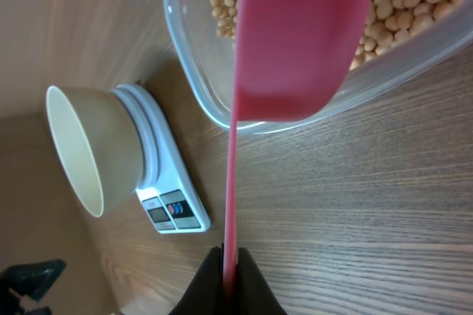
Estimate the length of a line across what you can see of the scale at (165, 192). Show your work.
Real span ≈ 20.8 cm
Edge pixels: (120, 86), (184, 232)
Span in pixels = √((184 - 120)² + (232 - 86)²) = 159 px
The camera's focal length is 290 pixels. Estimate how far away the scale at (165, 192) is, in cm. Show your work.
Distance from the camera = focal length · real span / span in pixels = 290 · 20.8 / 159 = 37.9 cm
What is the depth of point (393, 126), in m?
0.168
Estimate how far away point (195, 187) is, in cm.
35.8
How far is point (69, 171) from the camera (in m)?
0.412
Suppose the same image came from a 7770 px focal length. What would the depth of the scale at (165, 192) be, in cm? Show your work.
Distance from the camera = focal length · real span / span in pixels = 7770 · 20.8 / 159 = 1016.5 cm
